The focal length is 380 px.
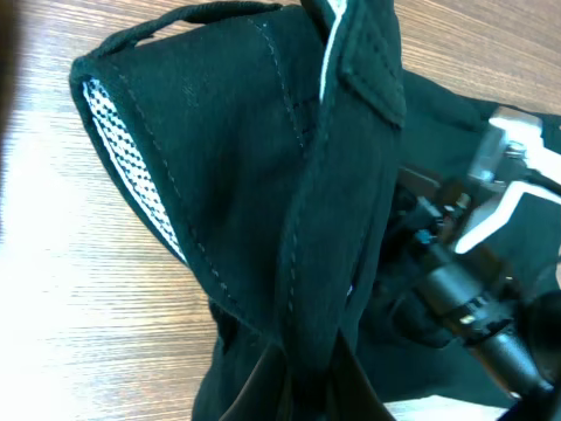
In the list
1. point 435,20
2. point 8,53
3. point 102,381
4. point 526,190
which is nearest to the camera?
point 526,190

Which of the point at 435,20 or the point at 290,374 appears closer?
the point at 290,374

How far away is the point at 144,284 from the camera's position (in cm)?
26.4

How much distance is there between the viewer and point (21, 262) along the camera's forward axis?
24.4 centimetres

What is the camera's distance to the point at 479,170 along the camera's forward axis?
0.20m

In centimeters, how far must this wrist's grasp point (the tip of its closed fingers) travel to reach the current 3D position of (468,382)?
32.6

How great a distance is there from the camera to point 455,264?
0.20 meters

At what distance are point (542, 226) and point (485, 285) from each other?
8.91 inches

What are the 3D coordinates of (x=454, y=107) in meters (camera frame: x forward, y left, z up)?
(0.322, -0.153, 0.091)

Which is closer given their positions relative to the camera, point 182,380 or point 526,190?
point 526,190

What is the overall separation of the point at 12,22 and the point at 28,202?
10.7 cm

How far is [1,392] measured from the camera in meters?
0.24

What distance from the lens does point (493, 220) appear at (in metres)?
0.19

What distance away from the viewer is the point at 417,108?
316mm

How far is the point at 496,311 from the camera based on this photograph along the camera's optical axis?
0.660ft

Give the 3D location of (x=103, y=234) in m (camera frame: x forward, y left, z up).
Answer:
(0.256, 0.114, -0.016)

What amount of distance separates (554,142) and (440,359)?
0.781 ft

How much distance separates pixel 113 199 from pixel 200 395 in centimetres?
15.1

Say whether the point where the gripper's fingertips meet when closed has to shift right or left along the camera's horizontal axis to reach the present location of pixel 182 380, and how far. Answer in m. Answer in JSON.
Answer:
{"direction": "left", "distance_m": 0.076}

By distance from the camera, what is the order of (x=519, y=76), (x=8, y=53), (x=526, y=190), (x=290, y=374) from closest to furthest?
(x=290, y=374) < (x=526, y=190) < (x=8, y=53) < (x=519, y=76)

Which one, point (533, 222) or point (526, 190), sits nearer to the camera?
point (526, 190)

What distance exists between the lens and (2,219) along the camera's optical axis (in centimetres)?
24.1

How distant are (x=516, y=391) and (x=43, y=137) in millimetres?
321

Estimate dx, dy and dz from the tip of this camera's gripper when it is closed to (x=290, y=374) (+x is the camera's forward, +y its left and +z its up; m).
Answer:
(-0.024, 0.005, 0.003)

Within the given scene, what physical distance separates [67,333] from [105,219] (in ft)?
0.25

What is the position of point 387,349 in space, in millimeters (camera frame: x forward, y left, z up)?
(314, -91, -118)

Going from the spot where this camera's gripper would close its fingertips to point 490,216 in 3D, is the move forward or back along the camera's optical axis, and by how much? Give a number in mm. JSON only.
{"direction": "forward", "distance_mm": 95}
